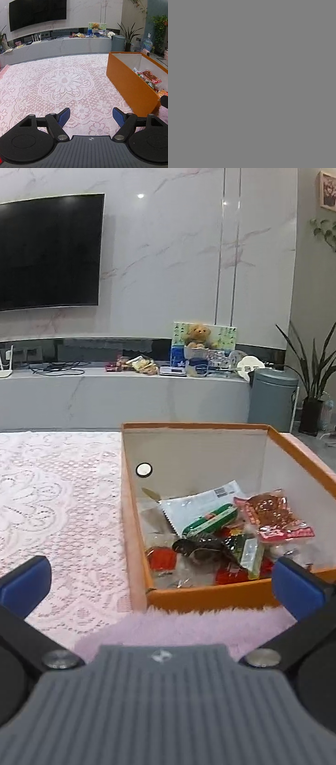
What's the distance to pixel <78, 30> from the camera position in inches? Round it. 71
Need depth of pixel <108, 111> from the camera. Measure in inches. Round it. 12
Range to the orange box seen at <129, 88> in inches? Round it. 11
